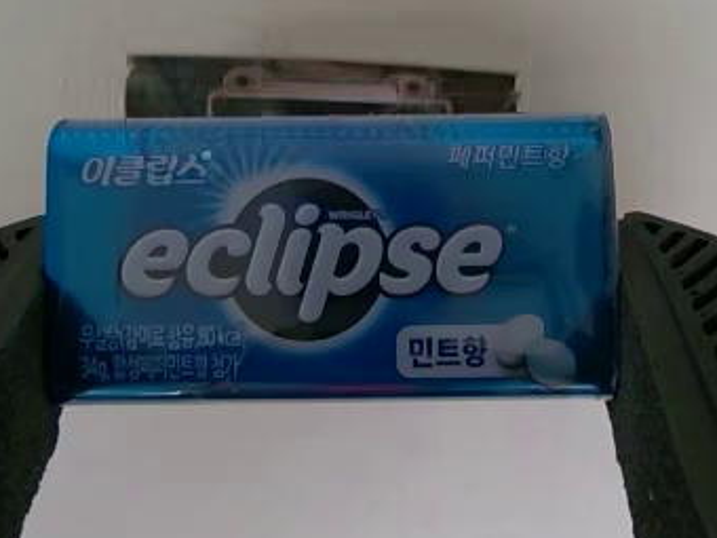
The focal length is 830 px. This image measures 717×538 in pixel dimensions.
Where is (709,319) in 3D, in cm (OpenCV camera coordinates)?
(4.0, 0.6, 9.3)

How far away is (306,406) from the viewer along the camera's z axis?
0.151 metres

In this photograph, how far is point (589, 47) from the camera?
0.140m

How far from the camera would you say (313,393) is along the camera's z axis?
10.6 centimetres

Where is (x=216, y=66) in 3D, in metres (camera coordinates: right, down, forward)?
(-0.024, -0.035, 0.139)

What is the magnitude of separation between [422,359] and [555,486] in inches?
2.47

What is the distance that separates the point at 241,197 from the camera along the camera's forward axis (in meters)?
0.106

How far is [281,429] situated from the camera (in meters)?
0.152

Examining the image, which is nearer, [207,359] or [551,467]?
[207,359]

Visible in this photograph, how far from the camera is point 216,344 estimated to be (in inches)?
4.19

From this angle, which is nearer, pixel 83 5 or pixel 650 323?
pixel 650 323

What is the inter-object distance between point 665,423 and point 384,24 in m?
0.084

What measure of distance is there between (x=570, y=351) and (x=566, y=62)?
0.194 feet

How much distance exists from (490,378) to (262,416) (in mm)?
58

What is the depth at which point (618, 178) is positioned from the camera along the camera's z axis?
14.4 cm

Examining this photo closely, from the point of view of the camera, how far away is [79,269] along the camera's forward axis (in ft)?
0.353

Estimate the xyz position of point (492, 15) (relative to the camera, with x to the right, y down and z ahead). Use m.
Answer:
(0.023, -0.044, 0.139)

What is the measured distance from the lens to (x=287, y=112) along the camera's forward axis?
0.462 feet

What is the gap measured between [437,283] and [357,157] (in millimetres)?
19

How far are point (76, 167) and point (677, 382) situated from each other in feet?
0.252
